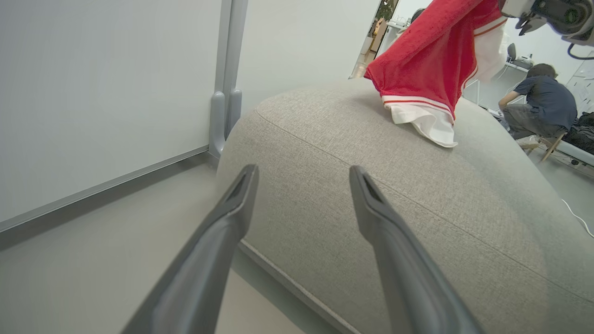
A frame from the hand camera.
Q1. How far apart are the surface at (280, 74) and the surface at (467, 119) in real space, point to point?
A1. It's about 559 millimeters.

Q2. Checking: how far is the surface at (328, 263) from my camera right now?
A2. Roughly 298 millimeters from the viewpoint.

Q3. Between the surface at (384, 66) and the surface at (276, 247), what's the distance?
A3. approx 324 millimeters

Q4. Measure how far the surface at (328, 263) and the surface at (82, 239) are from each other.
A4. It's about 468 millimeters.

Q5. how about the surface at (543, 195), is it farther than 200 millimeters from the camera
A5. yes

